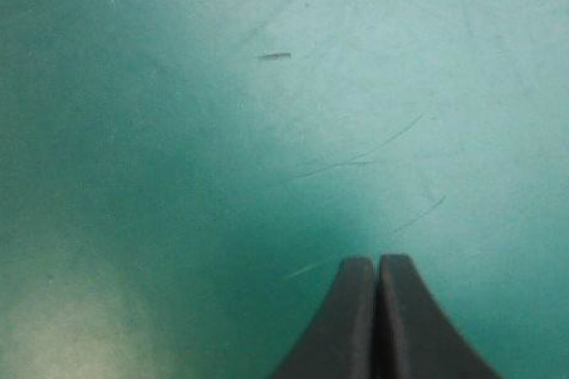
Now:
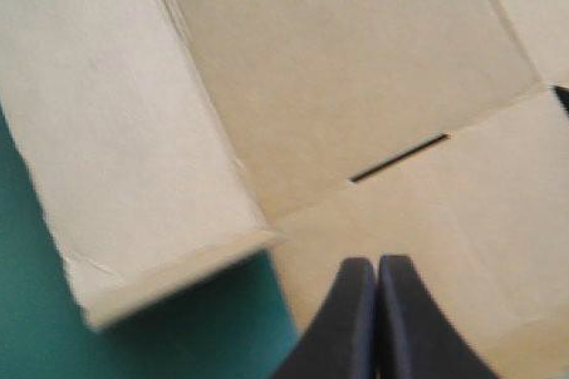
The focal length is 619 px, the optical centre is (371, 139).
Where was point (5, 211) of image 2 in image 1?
out of view
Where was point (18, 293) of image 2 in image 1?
out of view
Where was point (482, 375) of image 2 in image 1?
on the gripper
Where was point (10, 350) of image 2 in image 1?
out of view
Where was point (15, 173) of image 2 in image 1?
out of view
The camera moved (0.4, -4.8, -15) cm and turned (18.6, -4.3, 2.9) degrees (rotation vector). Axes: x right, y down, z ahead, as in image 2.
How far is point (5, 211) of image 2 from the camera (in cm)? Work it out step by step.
In image 1: out of view, so can't triangulate
Estimated depth: about 35.8 cm
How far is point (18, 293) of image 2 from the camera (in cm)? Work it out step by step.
In image 1: out of view, so can't triangulate
Estimated depth: about 34.0 cm
